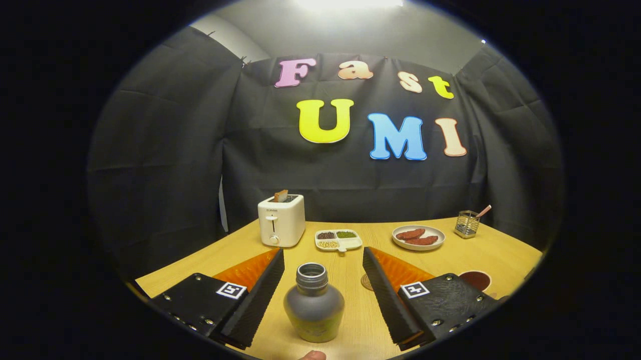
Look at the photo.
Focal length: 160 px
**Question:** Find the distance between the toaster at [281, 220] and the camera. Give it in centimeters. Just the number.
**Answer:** 44.8

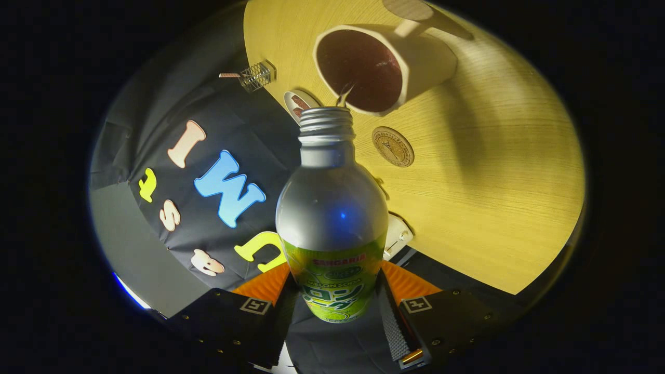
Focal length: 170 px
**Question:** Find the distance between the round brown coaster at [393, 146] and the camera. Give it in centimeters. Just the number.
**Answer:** 31.5

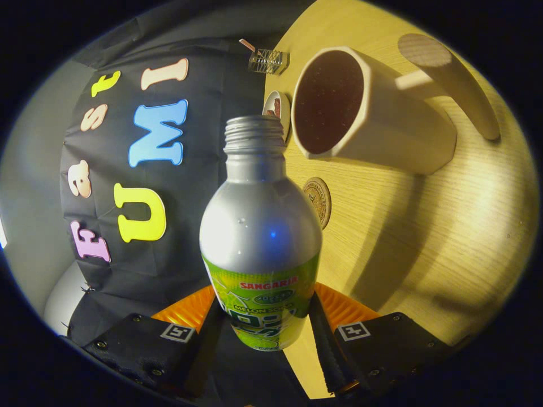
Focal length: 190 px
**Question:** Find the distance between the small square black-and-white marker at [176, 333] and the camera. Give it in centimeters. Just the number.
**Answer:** 5.8

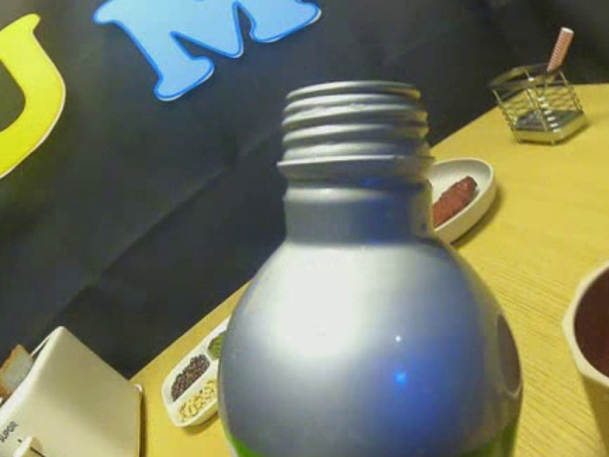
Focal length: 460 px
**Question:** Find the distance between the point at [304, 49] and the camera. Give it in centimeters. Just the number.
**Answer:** 78.3

